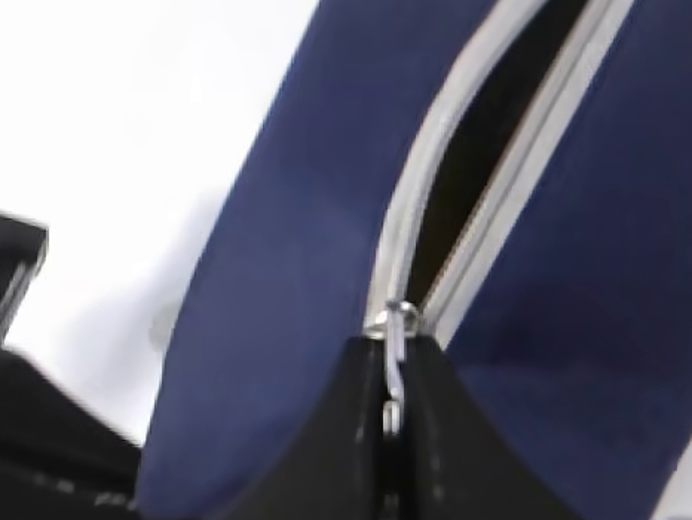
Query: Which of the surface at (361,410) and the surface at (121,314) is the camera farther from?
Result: surface at (121,314)
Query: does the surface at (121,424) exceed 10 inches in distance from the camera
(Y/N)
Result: Y.
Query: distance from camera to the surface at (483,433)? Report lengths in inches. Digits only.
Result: 3.4
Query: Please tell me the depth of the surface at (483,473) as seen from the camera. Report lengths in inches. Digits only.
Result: 3.1
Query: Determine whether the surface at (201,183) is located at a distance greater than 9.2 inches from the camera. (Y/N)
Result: Y.
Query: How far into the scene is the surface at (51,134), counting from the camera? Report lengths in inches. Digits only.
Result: 17.6
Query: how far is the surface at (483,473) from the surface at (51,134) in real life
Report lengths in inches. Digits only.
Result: 16.8
